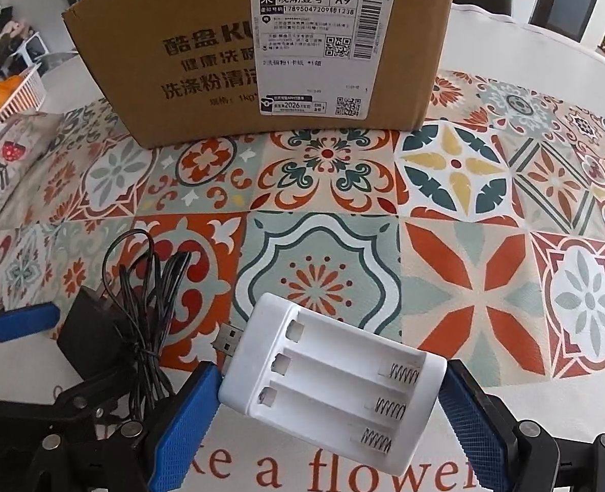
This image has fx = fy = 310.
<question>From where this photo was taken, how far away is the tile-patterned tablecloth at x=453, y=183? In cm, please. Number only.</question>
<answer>19.2</answer>
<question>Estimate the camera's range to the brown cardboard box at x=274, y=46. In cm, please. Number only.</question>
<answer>15.9</answer>
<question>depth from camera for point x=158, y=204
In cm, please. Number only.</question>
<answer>21.2</answer>
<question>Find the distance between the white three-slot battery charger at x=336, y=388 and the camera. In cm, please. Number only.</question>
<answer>10.3</answer>
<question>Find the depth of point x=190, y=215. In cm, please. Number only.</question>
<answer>20.3</answer>
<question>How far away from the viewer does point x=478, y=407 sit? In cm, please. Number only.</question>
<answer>7.3</answer>
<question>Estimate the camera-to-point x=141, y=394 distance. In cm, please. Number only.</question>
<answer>13.5</answer>
